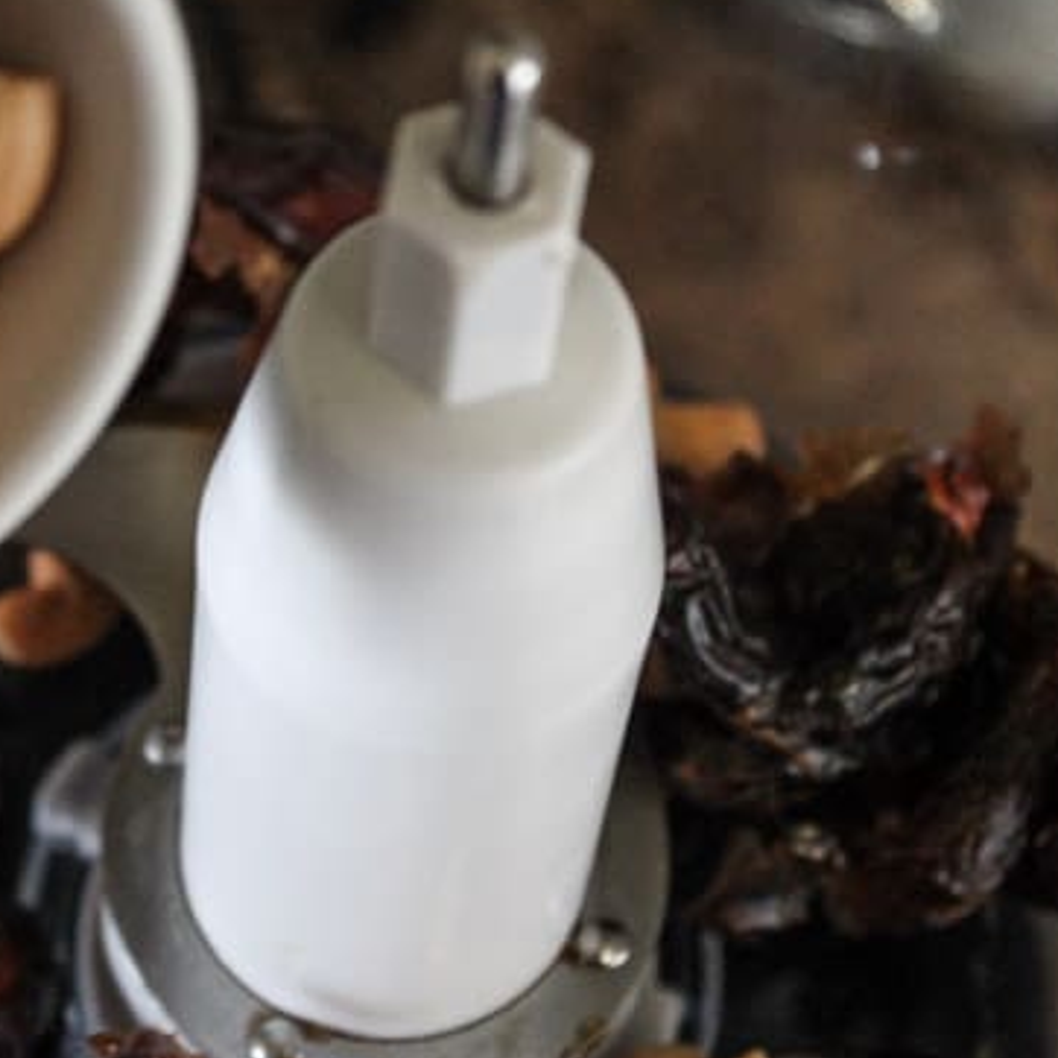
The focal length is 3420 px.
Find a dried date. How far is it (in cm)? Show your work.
Pixel: (831, 606)
Edges: (670, 673), (1015, 530)
Apparent span = sqrt((1015 - 670)**2 + (673 - 530)**2) = 373 px
Actual span ~ 3.8 cm
Depth = focal length * actual span / apparent span = 3420 * 3.8 / 373 = 34.8 cm
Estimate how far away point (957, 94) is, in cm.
51.8
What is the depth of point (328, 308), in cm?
28.9
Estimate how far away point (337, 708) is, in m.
0.299
